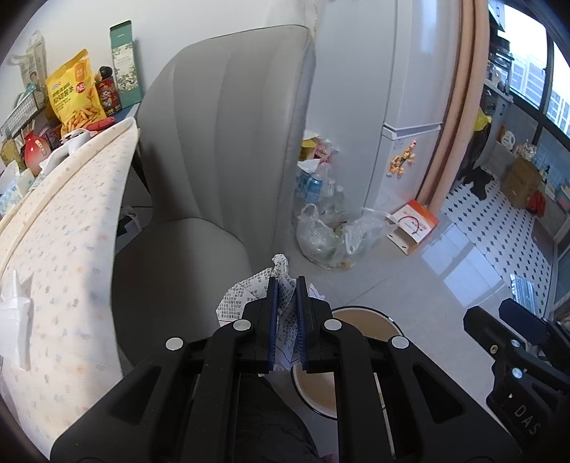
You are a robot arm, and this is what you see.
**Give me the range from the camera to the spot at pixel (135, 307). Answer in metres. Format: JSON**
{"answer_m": 0.396}

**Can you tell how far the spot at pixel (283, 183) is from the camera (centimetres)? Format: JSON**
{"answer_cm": 26.5}

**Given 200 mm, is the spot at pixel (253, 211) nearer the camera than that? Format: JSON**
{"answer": false}

